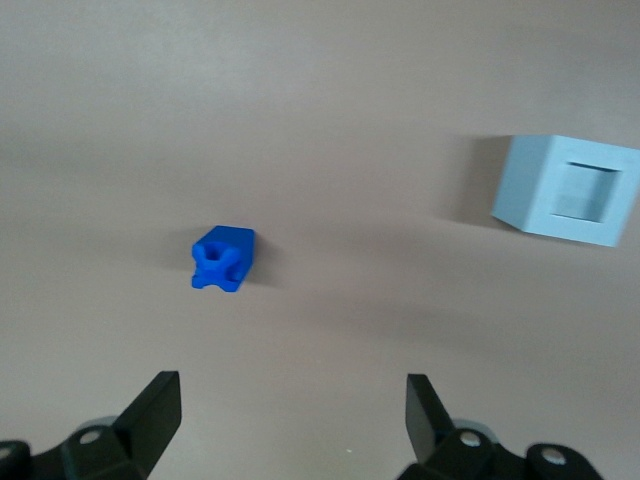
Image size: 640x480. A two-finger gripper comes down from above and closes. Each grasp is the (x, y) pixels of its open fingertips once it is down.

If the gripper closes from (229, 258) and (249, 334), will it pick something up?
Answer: No

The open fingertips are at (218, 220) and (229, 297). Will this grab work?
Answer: Yes

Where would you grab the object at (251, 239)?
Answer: [[188, 257], [254, 262]]

